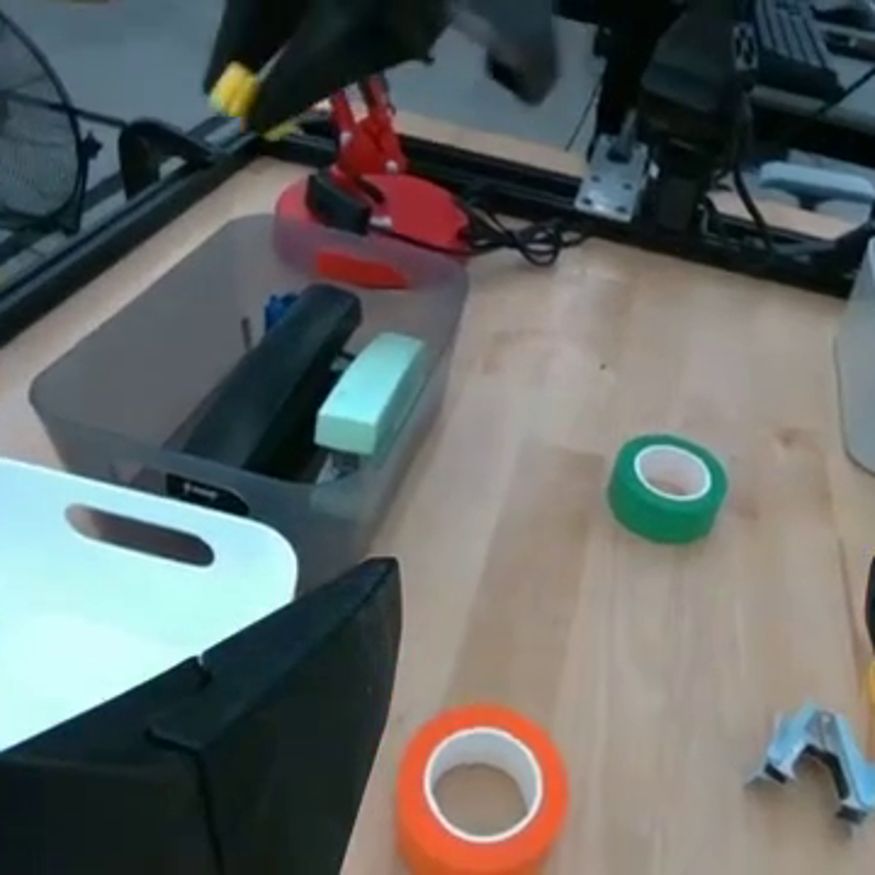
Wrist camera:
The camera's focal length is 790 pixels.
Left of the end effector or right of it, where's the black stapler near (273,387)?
In the photo, the black stapler near (273,387) is found to the left of the gripper.
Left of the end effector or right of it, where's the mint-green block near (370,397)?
In the photo, the mint-green block near (370,397) is found to the left of the gripper.
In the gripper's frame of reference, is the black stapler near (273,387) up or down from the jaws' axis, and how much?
For the arm to point straight at the black stapler near (273,387), its up/down shift in gripper coordinates is 49 millimeters down.
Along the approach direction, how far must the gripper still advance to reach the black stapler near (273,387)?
Measured along the approach axis, the fingertips are short of the black stapler near (273,387) by 275 millimeters.
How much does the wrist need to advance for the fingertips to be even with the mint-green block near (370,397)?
The forward distance from the fingertips along the tool axis to the mint-green block near (370,397) is 269 millimeters.
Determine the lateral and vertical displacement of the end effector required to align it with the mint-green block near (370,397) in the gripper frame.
The sideways and vertical offset from the gripper's axis to the mint-green block near (370,397) is 102 millimeters to the left and 53 millimeters down.
